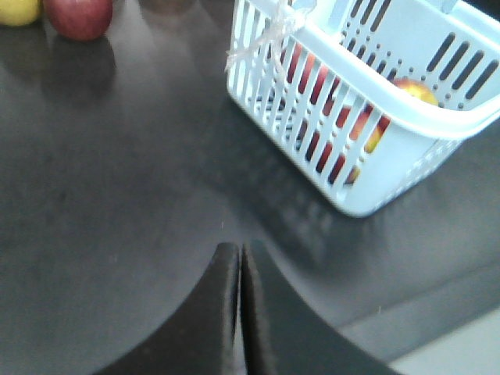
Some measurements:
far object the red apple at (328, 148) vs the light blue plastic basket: the red apple
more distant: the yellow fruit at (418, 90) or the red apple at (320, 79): the yellow fruit
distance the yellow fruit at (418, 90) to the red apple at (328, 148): 123 mm
